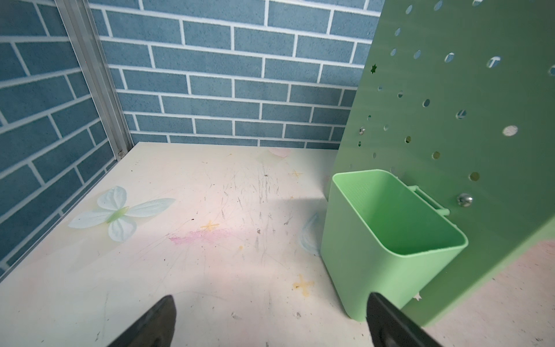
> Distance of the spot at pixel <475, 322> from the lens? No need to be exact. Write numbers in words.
nineteen centimetres
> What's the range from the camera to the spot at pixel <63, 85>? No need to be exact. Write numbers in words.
thirty-two centimetres
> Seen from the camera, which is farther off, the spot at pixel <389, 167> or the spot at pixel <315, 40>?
the spot at pixel <315, 40>
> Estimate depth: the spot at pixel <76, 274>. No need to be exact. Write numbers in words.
twenty centimetres
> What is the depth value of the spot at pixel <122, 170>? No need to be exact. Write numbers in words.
thirty-five centimetres
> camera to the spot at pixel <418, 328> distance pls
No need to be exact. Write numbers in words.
seven centimetres
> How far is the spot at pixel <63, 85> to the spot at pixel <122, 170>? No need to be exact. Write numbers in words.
fifteen centimetres
